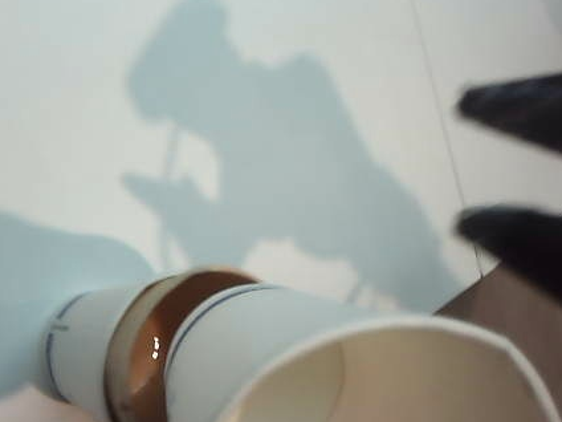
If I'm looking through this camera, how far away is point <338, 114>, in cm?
It's 41.6 cm away.

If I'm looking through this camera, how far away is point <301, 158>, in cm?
The camera is 39.0 cm from point <301, 158>.

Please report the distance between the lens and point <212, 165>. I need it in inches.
I'd estimate 13.5 in.

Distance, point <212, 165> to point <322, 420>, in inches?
Straight line: 8.2 in.

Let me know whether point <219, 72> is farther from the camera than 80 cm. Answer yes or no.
no

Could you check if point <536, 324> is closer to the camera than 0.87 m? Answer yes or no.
no

